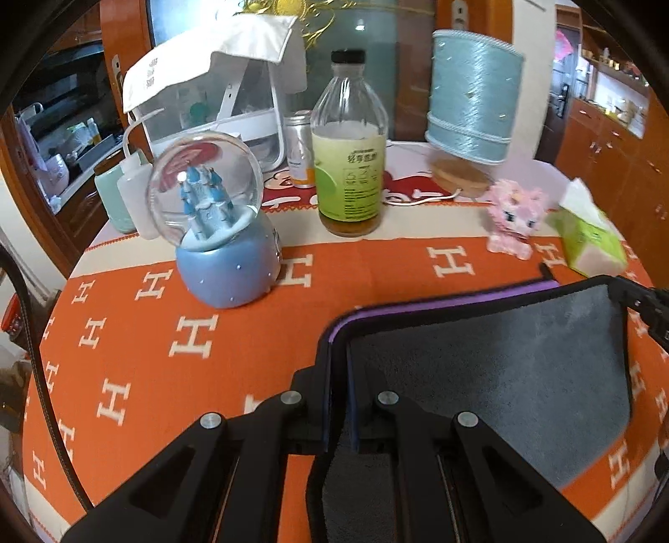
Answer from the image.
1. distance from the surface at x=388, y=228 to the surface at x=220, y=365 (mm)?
231 mm
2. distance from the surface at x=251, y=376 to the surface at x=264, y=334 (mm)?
39 mm
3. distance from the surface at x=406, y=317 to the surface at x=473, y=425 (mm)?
146 mm
